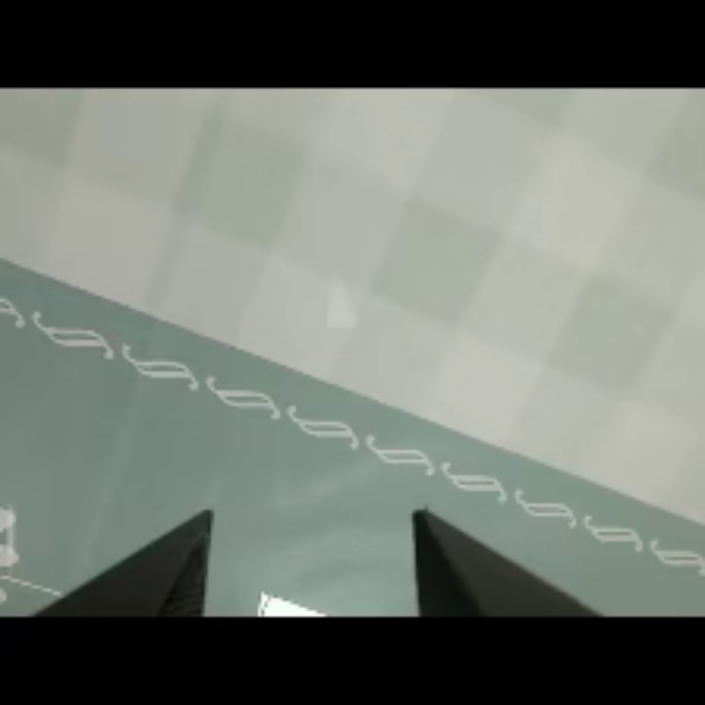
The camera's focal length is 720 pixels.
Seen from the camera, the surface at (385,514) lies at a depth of 0.327 m.
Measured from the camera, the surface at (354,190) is 0.272 m away.
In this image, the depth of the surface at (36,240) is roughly 0.276 m.
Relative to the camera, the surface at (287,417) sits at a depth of 0.308 m.
